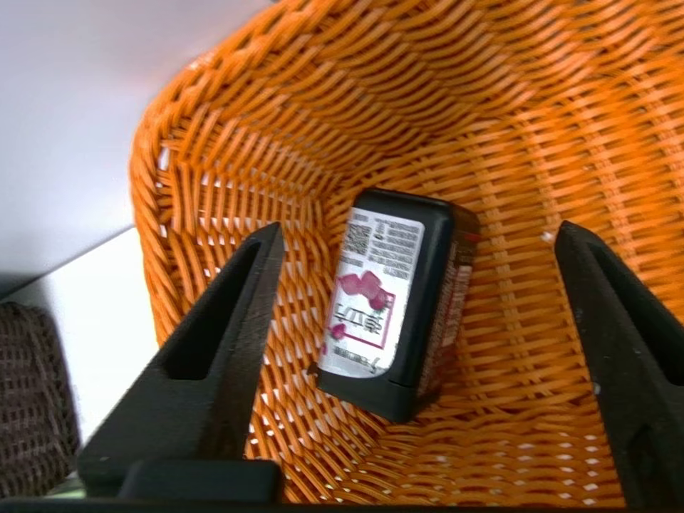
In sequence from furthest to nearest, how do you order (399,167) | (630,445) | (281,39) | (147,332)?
(147,332) > (399,167) > (281,39) > (630,445)

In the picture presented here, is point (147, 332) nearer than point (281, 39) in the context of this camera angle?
No

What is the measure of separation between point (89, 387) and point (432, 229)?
32.1 centimetres

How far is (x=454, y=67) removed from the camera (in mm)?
172

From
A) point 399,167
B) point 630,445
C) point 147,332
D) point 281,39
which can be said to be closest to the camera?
point 630,445

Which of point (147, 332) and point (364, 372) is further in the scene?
point (147, 332)

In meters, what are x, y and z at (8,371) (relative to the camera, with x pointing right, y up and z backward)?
(-0.235, -0.082, -0.343)

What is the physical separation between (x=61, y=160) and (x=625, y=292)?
24.5 cm

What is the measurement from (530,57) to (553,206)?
0.194 feet

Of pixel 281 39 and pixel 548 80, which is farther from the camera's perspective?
pixel 548 80

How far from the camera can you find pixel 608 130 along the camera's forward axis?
0.176 m

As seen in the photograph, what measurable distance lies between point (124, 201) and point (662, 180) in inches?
11.18

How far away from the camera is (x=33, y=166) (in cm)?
23.2

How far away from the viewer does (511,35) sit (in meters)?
0.159

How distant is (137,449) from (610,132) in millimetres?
190

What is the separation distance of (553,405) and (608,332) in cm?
11.0

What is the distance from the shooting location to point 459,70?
0.173m

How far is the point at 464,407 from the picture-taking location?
19.9 cm

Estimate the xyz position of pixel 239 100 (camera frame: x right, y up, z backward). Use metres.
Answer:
(-0.038, 0.059, -0.179)

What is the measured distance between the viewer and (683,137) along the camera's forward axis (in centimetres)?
16.0

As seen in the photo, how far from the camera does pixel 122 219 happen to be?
0.320 metres

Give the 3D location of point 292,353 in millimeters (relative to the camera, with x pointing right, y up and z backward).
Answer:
(-22, -43, -207)

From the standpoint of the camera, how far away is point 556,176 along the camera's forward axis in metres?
0.184
